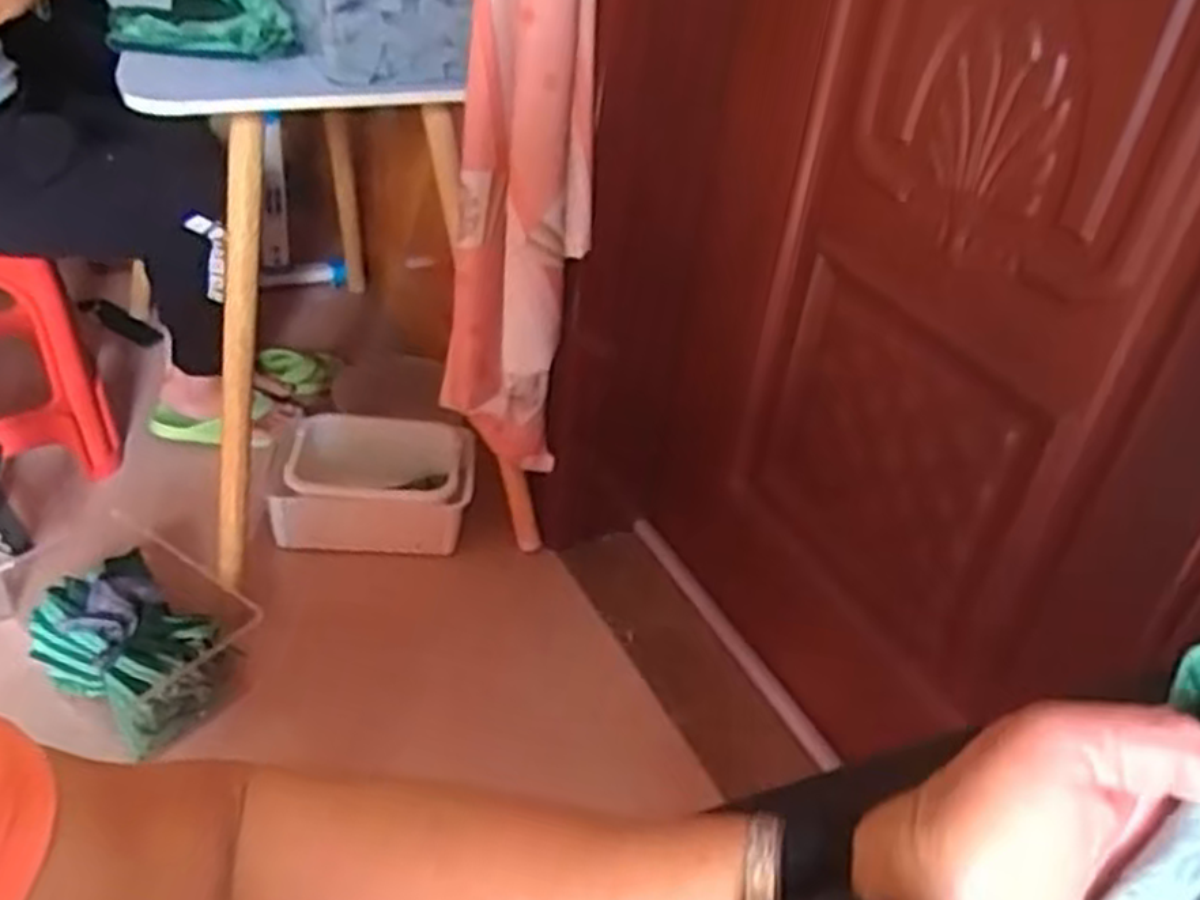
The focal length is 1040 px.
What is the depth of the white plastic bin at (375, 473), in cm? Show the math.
Edges: (269, 496), (473, 496)
Actual size ≈ 31.7 cm
Size in pixels = 473 − 269 = 204 px
Depth = focal length × actual size ÷ size in pixels = 1040 × 31.7 ÷ 204 = 161.6 cm
